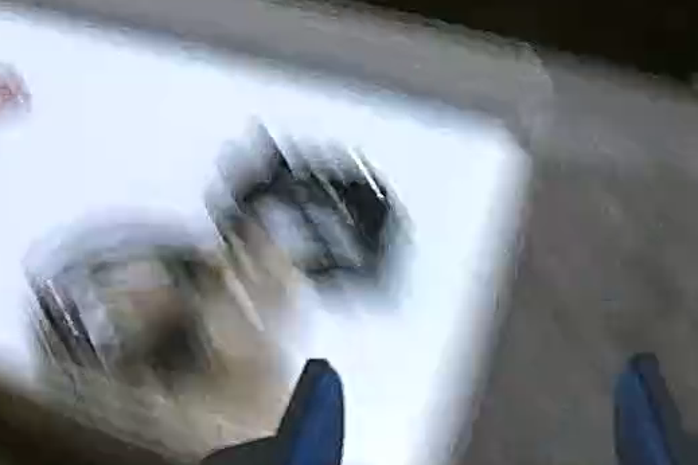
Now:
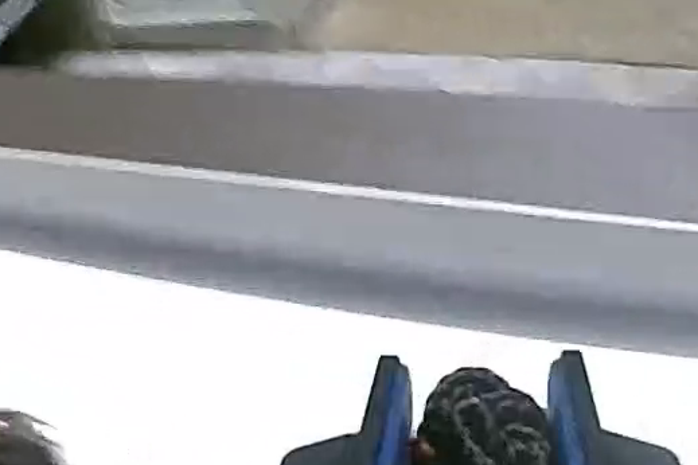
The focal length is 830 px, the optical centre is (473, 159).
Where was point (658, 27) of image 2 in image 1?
hidden
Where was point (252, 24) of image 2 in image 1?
hidden
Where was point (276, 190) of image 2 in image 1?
out of view
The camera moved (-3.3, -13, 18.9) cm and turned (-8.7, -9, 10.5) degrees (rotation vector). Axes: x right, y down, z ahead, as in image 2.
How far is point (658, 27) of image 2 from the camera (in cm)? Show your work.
In image 1: hidden, so can't triangulate
Depth by eye ≈ 161.1 cm
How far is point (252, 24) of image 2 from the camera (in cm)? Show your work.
In image 1: hidden, so can't triangulate
Depth by eye ≈ 164.6 cm
